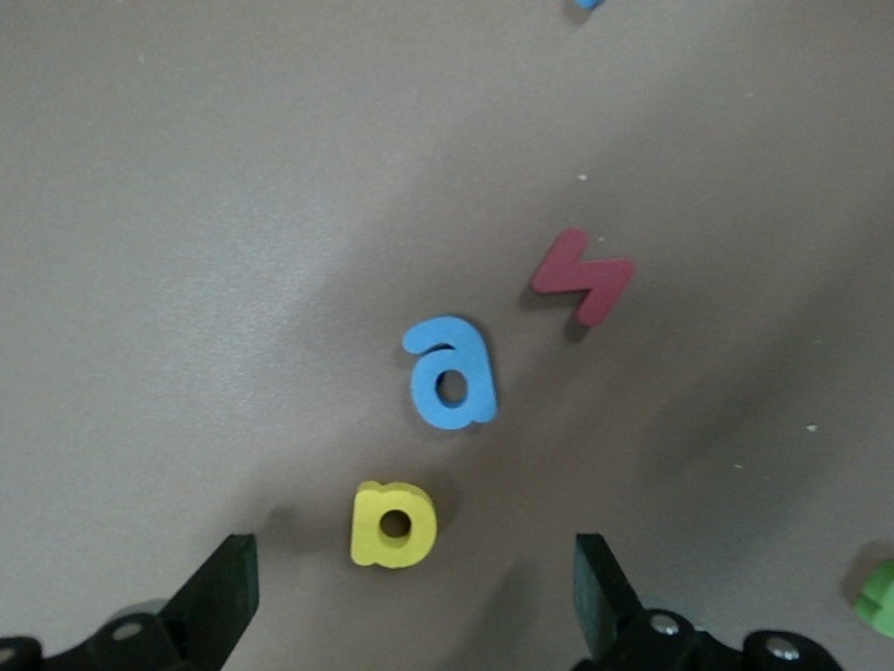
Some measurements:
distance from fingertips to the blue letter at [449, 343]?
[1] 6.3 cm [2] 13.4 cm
1
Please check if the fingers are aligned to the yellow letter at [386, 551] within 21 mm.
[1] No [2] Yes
2
